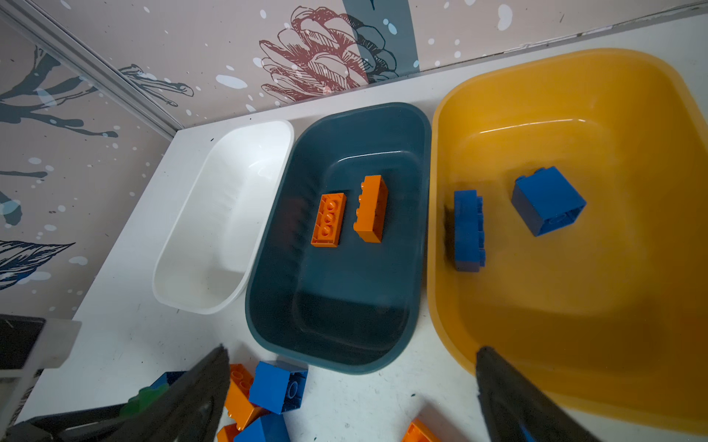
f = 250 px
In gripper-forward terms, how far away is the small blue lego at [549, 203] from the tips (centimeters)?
11.6 centimeters
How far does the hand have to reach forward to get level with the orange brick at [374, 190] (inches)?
7.5 inches
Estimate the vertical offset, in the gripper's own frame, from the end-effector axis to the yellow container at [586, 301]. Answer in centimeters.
down 5.1 centimeters
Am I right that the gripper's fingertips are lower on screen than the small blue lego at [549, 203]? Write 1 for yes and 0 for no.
1
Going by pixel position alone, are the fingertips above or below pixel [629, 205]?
below
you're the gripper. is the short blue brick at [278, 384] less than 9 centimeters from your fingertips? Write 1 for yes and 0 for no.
0
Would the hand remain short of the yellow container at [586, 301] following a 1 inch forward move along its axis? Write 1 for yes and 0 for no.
1
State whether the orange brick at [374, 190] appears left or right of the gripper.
right
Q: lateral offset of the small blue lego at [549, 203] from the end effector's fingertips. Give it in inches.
right 6.2 inches
